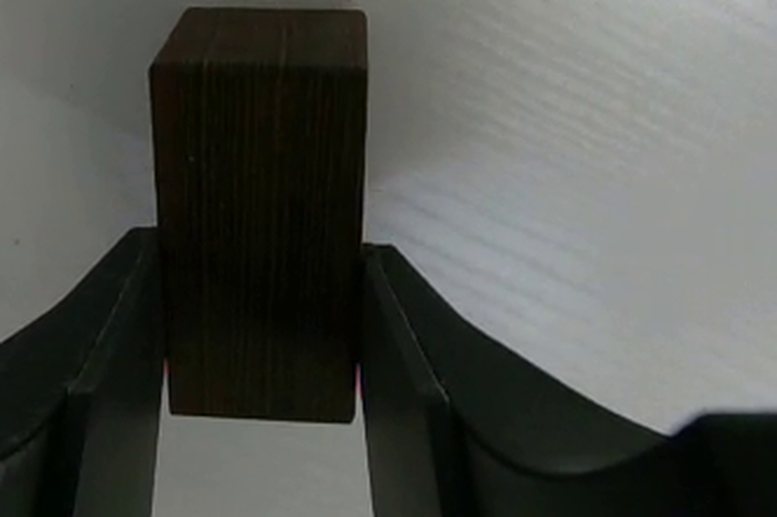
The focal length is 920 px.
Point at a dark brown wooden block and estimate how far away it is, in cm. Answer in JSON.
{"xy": [260, 90], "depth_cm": 12.5}
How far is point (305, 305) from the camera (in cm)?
13.6
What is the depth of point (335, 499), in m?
0.20
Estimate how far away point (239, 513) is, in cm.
19.9
